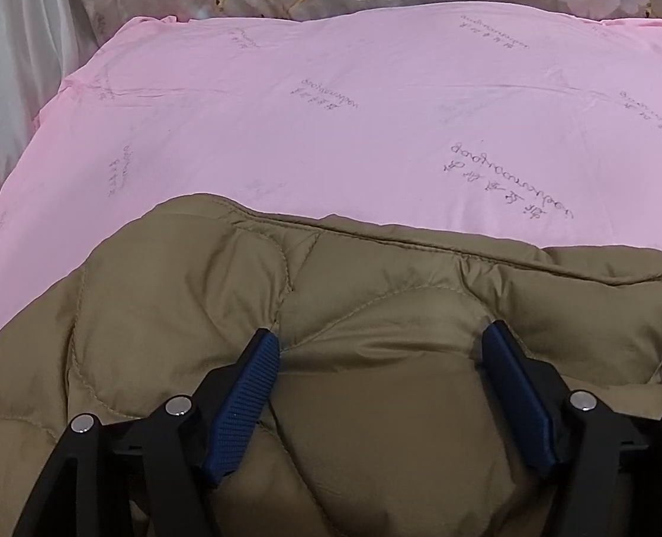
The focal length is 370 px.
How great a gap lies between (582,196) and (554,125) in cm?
9.3

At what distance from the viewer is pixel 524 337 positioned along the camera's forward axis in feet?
0.349

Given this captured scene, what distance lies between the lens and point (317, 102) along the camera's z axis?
326 millimetres

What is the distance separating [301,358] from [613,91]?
381 millimetres

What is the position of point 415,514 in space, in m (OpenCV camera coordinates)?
(0.017, 0.058, 0.069)

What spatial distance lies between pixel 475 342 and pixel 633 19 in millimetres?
666

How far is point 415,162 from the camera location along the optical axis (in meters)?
0.238

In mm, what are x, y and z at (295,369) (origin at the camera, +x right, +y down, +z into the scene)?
(-12, 33, 115)

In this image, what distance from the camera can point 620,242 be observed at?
0.521 feet

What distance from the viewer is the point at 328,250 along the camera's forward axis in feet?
0.447

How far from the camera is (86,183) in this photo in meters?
0.314

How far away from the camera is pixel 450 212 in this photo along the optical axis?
201mm

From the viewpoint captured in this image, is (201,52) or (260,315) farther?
(201,52)

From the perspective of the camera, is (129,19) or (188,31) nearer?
(188,31)

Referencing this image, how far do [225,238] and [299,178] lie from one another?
123 millimetres

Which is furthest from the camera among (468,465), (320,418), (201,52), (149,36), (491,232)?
(149,36)

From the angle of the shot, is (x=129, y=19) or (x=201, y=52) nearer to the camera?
(x=201, y=52)

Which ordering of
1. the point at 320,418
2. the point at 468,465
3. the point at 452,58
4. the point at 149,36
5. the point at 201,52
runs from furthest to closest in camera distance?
the point at 149,36 → the point at 201,52 → the point at 452,58 → the point at 320,418 → the point at 468,465

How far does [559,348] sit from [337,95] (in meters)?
0.311

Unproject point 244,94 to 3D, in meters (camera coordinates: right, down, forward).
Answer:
(-0.100, -0.186, 0.359)

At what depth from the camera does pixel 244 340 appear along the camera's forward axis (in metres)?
0.118

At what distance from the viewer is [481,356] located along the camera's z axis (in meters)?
0.103

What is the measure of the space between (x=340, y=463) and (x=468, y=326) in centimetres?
5.8
